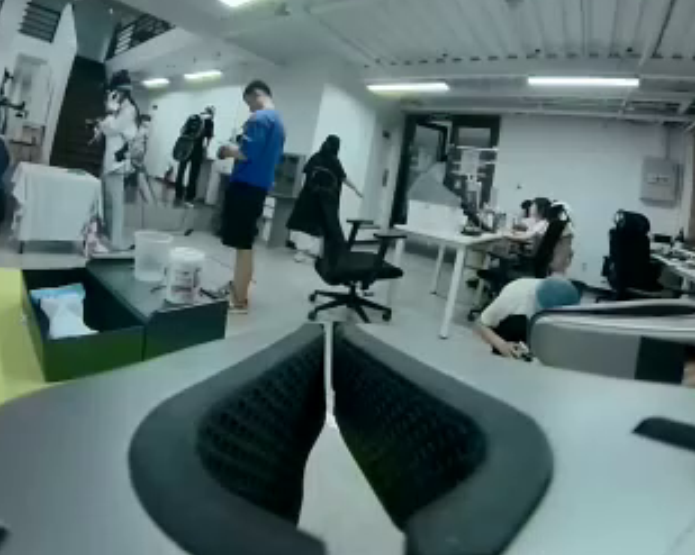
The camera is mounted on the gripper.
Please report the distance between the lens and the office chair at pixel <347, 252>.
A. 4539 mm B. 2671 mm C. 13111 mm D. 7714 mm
B.

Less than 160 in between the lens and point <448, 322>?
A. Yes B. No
A.

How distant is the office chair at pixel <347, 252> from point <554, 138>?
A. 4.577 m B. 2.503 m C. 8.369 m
A.

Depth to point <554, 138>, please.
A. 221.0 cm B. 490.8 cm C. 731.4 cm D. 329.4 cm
B.

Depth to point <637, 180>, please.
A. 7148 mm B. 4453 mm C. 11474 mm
B.

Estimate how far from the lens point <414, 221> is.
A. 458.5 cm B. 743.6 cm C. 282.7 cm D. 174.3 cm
C.

